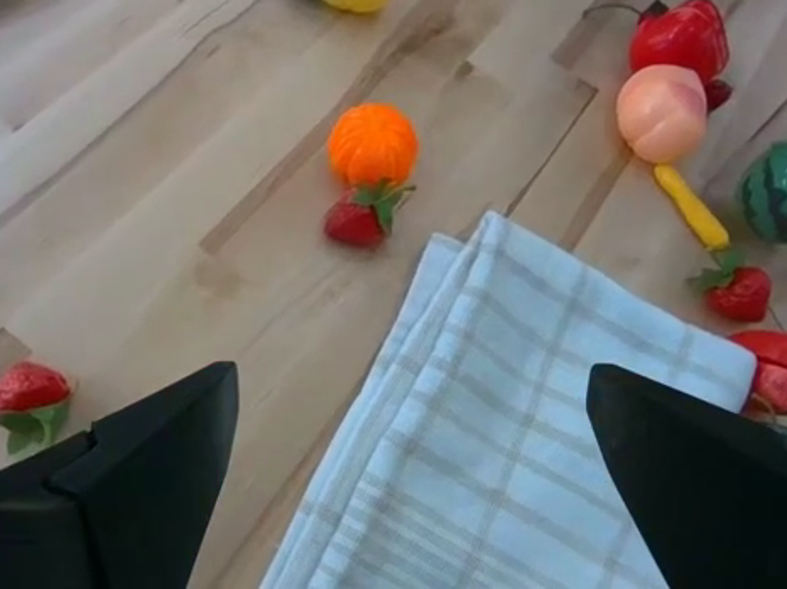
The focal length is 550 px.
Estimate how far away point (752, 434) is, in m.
0.074
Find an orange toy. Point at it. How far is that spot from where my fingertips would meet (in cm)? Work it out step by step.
Where the fingertips would meet: at (416, 386), depth ≈ 11.0 cm
Orange toy: at (374, 140), depth ≈ 30.7 cm
Forward = object depth - fingertip depth = 30.7 - 11.0 = 19.7 cm
Right of the fingertips ≈ -0.6 cm
Down from the fingertips ≈ -10.3 cm
Distance = √(forward² + right² + down²) = √(19.7² + (-0.6)² + (-10.3)²) = 22.2 cm
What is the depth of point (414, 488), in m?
0.245
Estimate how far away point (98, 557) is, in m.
0.061
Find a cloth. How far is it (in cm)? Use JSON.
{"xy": [465, 498], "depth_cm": 25.0}
